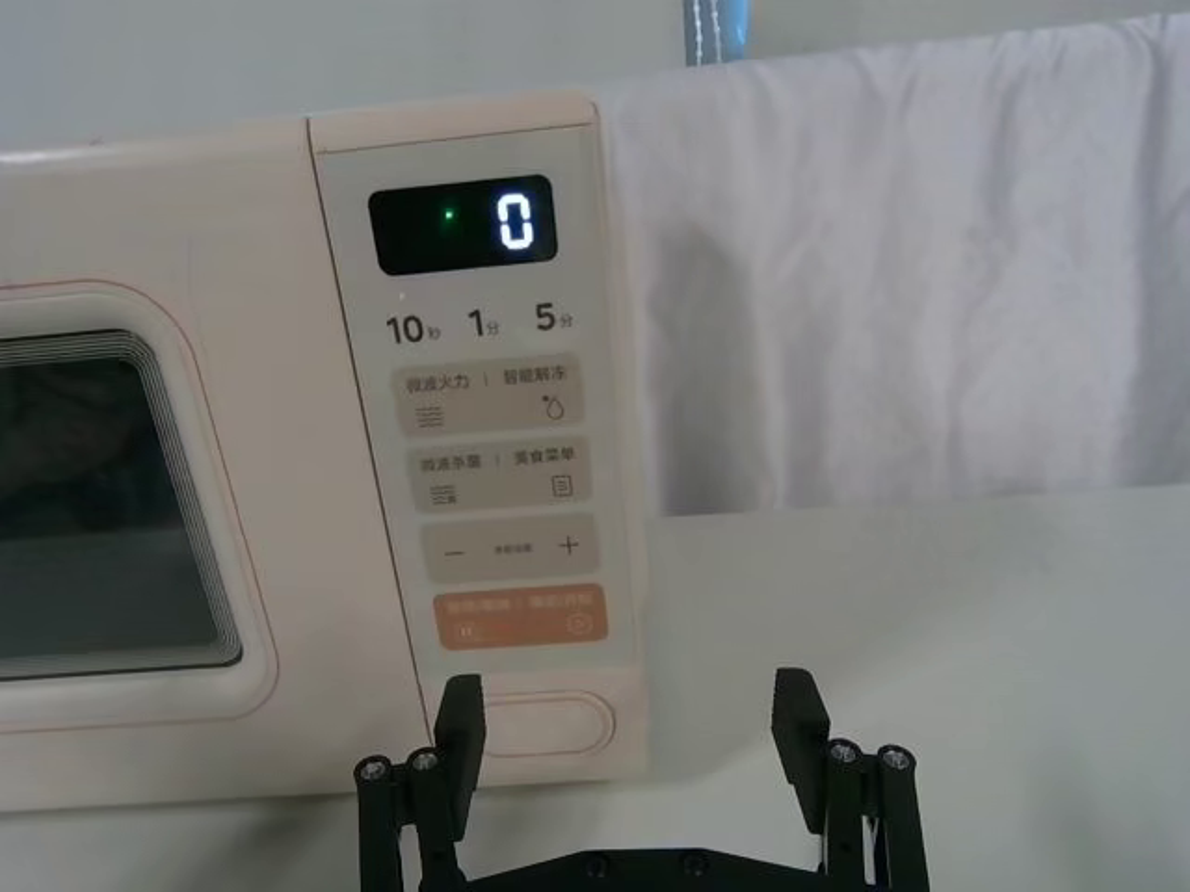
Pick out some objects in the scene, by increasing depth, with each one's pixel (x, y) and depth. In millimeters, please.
- cream microwave oven: [309, 428], 231 mm
- white curtain: [947, 270], 534 mm

